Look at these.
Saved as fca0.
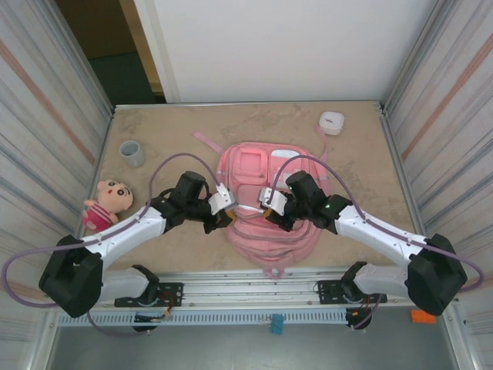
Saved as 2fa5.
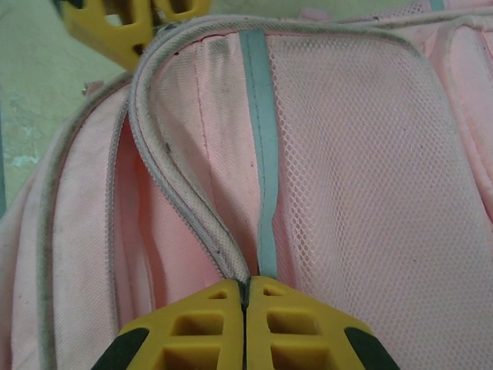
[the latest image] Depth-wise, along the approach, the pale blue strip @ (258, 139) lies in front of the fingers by 1.8 in.
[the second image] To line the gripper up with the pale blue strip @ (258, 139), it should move 0.2 in to the right and 1.3 in up.
